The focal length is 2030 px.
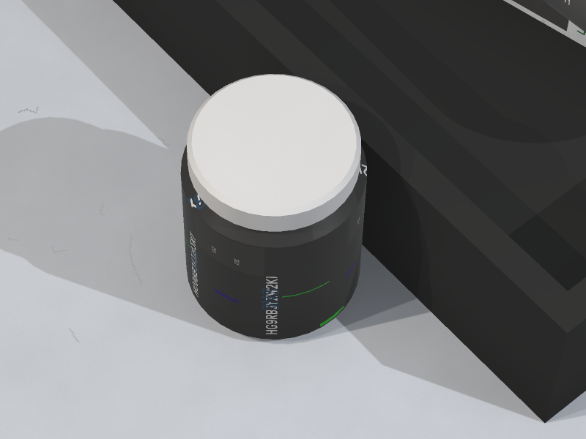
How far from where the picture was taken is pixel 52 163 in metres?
0.92

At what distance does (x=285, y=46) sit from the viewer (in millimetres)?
859

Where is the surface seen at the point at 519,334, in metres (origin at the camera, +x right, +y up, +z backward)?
(0.091, -0.046, -0.818)

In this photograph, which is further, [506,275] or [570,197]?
[570,197]

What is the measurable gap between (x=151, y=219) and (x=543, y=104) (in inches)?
7.44

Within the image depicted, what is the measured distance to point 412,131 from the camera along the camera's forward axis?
3.032 feet

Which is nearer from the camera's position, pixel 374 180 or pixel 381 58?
pixel 374 180

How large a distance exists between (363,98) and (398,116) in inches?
0.73

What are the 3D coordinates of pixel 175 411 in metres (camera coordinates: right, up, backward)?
(-0.049, -0.080, -0.847)

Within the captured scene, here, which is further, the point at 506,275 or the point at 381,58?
the point at 381,58

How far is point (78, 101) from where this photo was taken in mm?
935

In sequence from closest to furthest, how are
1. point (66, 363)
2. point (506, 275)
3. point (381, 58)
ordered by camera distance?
1. point (506, 275)
2. point (66, 363)
3. point (381, 58)

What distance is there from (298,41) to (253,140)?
0.07 m

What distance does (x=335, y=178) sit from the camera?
2.604ft

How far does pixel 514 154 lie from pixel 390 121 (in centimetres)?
5.8

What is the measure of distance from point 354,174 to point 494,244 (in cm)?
6.2

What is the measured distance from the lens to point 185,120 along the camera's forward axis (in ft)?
3.05

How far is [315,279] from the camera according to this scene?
82.8 cm

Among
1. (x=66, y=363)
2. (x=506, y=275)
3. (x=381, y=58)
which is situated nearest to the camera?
(x=506, y=275)

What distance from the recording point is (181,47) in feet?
3.06

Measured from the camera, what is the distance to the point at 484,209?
901 mm

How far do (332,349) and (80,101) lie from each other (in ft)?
0.57

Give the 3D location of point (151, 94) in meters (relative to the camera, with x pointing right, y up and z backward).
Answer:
(-0.065, 0.058, -0.938)
